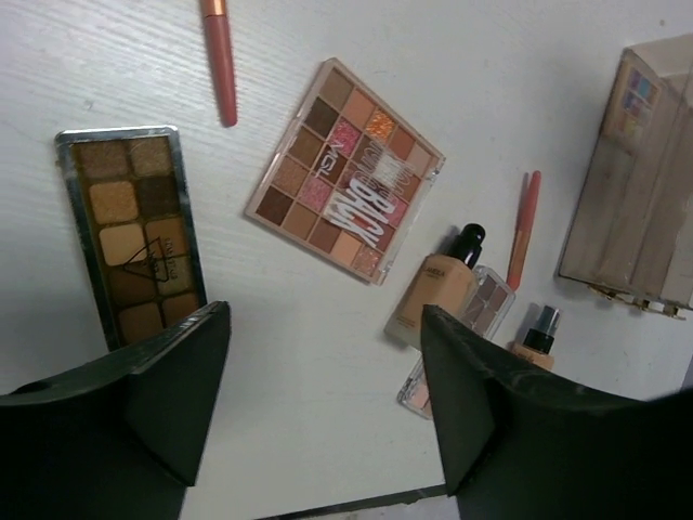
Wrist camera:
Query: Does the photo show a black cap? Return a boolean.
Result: True
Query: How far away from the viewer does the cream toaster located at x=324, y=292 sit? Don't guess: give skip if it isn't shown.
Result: skip
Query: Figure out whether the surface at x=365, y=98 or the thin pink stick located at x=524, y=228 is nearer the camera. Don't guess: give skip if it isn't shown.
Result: The surface at x=365, y=98
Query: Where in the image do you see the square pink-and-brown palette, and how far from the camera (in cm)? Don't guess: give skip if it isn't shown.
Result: x=347, y=170, 26 centimetres
